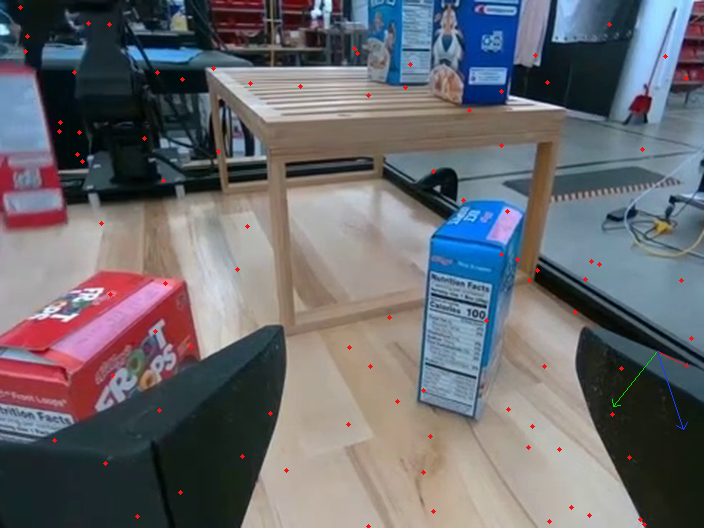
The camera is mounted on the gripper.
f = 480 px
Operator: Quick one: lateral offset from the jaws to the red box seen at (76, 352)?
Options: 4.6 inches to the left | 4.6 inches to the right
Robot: 4.6 inches to the left
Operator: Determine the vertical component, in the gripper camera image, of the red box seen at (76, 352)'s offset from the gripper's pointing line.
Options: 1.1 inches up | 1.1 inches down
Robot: 1.1 inches down
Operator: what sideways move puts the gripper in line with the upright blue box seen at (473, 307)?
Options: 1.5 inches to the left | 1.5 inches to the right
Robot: 1.5 inches to the right
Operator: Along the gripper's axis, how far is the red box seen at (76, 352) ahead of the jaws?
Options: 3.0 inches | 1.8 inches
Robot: 1.8 inches
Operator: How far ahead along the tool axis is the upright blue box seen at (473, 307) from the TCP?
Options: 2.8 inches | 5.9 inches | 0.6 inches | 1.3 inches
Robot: 5.9 inches
